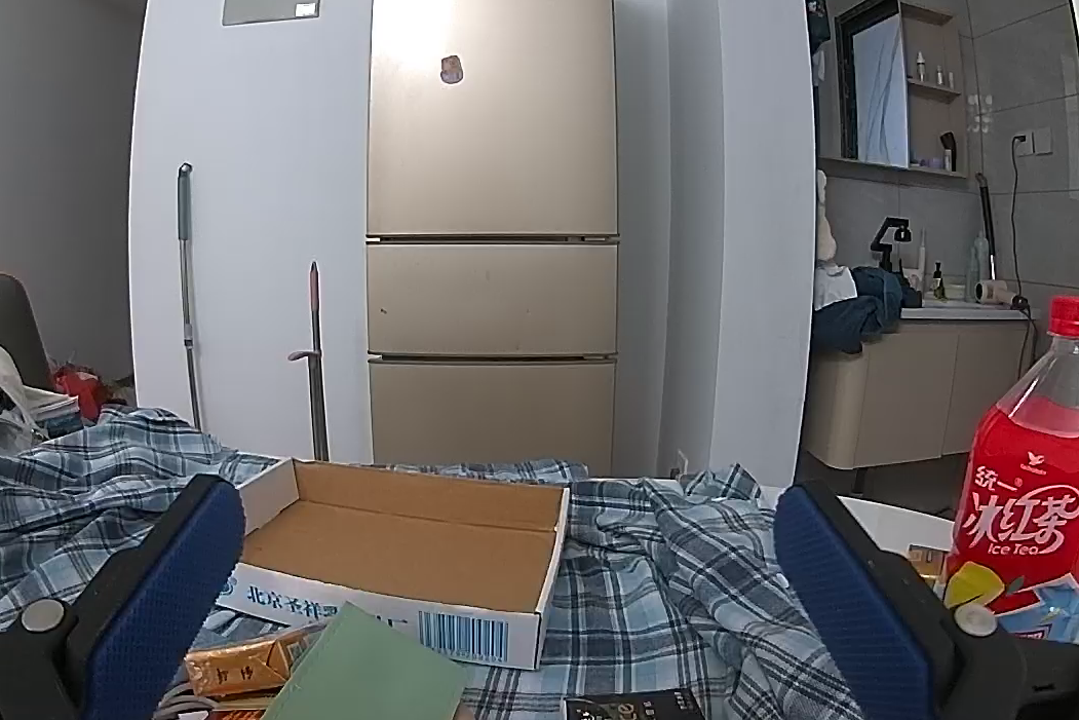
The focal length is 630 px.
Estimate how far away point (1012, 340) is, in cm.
134.3
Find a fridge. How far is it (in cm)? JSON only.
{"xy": [492, 37], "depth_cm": 124.9}
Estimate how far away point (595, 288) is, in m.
1.300
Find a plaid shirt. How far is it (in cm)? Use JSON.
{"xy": [668, 589], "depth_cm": 37.3}
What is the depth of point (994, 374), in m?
1.359
